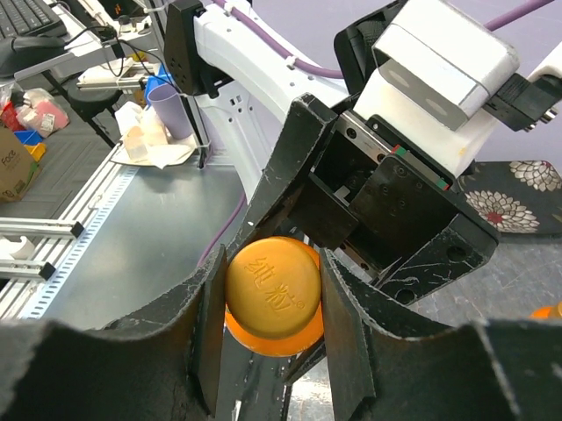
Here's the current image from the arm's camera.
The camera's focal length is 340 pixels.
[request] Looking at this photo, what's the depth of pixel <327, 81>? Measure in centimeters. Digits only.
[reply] 30.9
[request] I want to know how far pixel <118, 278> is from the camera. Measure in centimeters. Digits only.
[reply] 65.7
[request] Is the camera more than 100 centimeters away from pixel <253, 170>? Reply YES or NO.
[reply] NO.
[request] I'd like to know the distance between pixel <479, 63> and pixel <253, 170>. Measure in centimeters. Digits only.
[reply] 39.4
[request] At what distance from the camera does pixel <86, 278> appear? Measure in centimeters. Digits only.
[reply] 66.7
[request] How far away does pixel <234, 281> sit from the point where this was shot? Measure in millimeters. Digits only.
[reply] 137
